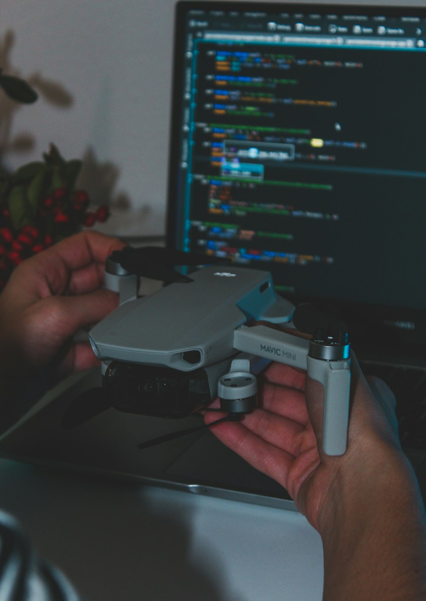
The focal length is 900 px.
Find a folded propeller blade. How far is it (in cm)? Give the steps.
Location: (160, 262)
Edges: (111, 258), (223, 262)
Size in pixels = sqrt((223 - 111)^2 + (262 - 258)^2) = 112 px
Real size ≈ 6.2 cm
Distance from the camera = focal length * real size / size in pixels = 900 * 6.2 / 112 = 49.8 cm
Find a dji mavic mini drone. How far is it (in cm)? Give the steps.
Location: (207, 343)
Edges: (94, 328), (349, 362)
Size in pixels = sqrt((349 - 94)^2 + (362 - 328)^2) = 257 px
Real size ≈ 12.1 cm
Distance from the camera = focal length * real size / size in pixels = 900 * 12.1 / 257 = 42.4 cm
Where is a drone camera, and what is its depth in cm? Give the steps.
Location: (156, 390)
Edges: (105, 384), (210, 396)
Size in pixels = sqrt((210 - 105)^2 + (396 - 384)^2) = 106 px
Real size ≈ 5.0 cm
Distance from the camera = focal length * real size / size in pixels = 900 * 5.0 / 106 = 42.5 cm
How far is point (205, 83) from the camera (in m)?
0.587
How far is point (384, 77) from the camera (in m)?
0.552
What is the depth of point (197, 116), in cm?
59.3
